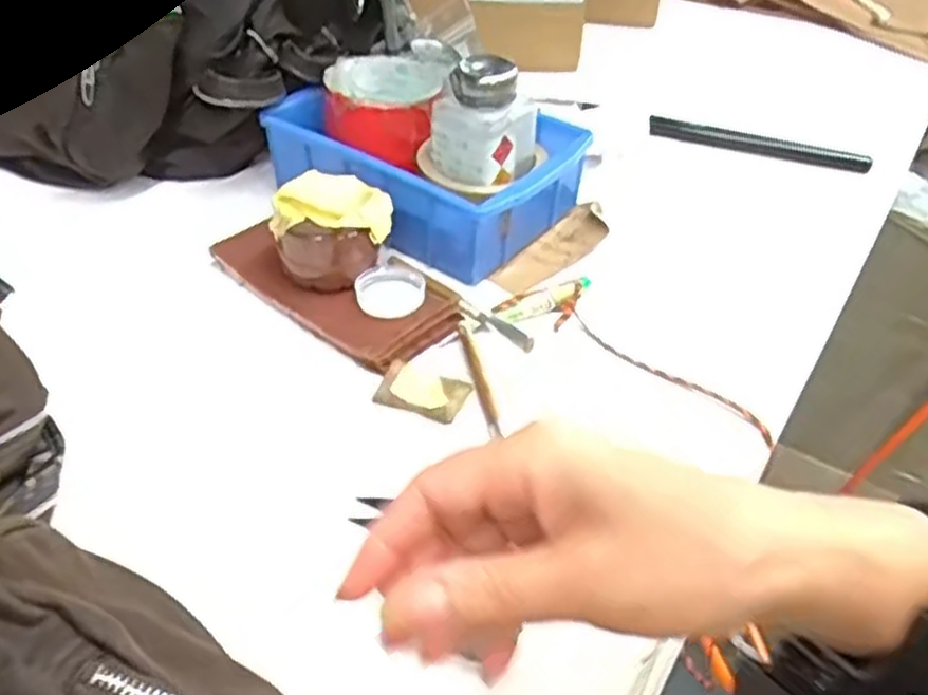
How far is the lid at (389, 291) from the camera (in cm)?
50.3
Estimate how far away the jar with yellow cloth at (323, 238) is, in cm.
50.7
